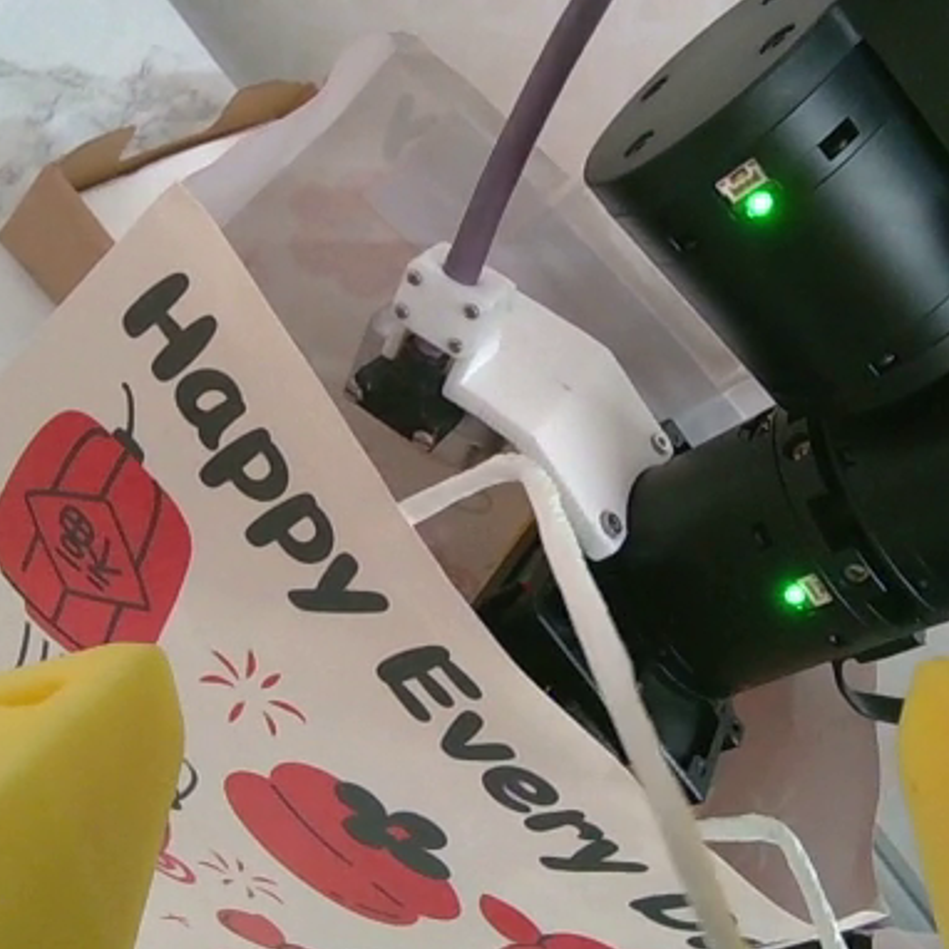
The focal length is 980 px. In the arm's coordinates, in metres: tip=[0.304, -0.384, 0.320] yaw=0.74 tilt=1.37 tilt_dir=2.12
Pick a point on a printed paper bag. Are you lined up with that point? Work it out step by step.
Printed paper bag: at (401, 826)
Where the gripper would land if lowered vertically: left of the picture
Error right in the picture ≈ 0.061 m
Error up in the picture ≈ 0.032 m
Picture right, in the arm's axes = (cos(yaw), sin(yaw)) = (cos(0.74), sin(0.74)) = (0.738, 0.674)
Picture up, in the arm's axes = (-sin(yaw), cos(yaw)) = (-0.674, 0.738)
Move = error right × picture right + error up × picture up = 0.061 × (0.738, 0.674) + 0.032 × (-0.674, 0.738) = (0.023, 0.065) m
Goal = tip + move = (0.304, -0.384) + (0.023, 0.065) = (0.327, -0.319) m
Length of the move = √(0.023² + 0.065²) = 0.069 m
Lined up (within 0.02 m)? 0.069 ≥ 0.02, so no
